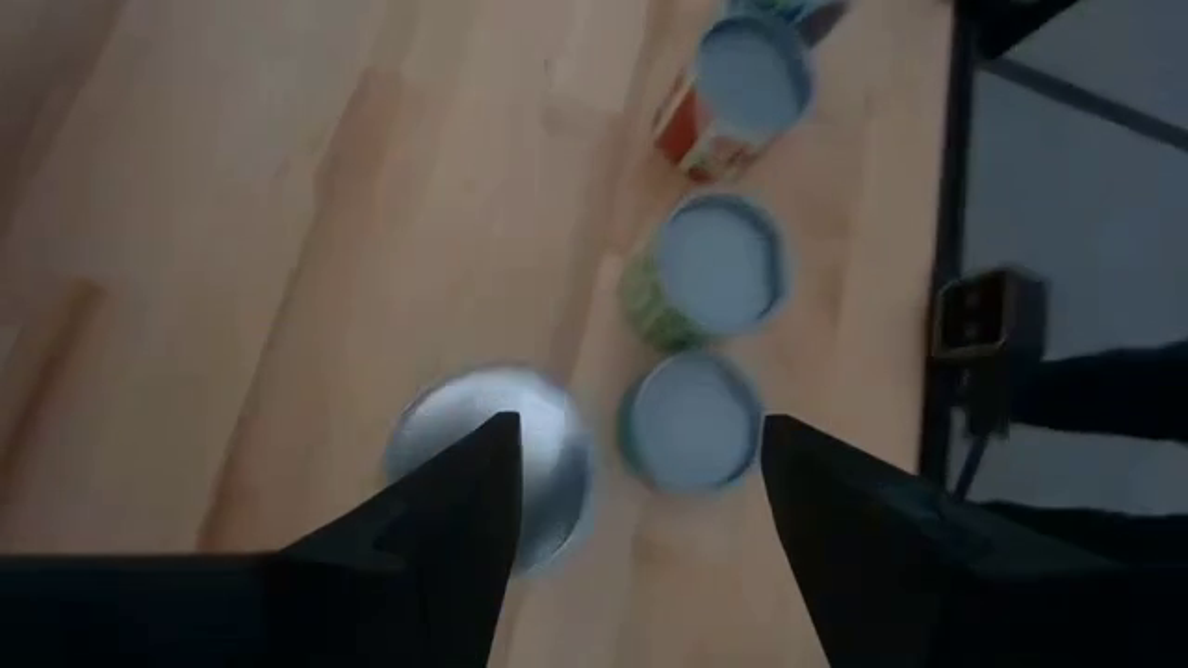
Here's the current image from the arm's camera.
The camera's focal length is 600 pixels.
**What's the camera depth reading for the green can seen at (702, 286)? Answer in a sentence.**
The depth is 268 mm.

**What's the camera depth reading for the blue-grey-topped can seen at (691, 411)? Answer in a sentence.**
The depth is 281 mm.

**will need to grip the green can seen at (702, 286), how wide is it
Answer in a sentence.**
It's about 82 mm across.

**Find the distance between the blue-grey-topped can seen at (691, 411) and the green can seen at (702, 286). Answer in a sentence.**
It's about 58 mm.

